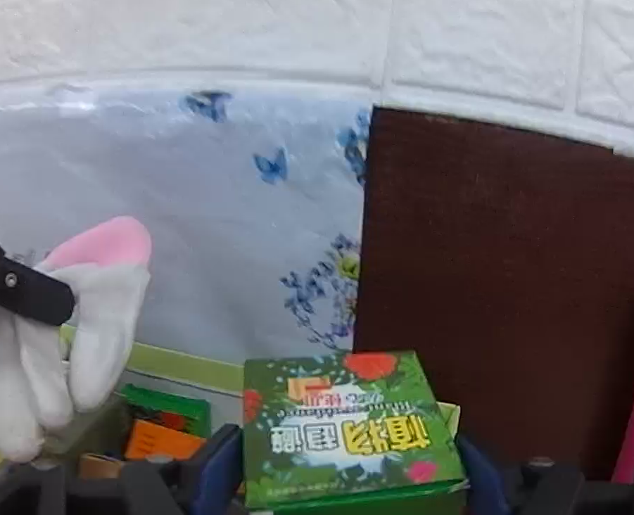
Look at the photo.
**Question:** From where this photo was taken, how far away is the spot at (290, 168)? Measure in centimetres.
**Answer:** about 27 cm

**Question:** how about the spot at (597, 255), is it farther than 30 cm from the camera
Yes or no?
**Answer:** no

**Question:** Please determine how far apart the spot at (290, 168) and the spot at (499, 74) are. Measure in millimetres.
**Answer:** about 122 mm

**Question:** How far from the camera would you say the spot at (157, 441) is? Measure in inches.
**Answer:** about 9 in

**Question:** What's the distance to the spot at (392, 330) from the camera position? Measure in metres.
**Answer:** about 0.28 m

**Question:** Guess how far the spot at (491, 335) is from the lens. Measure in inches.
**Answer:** about 10 in

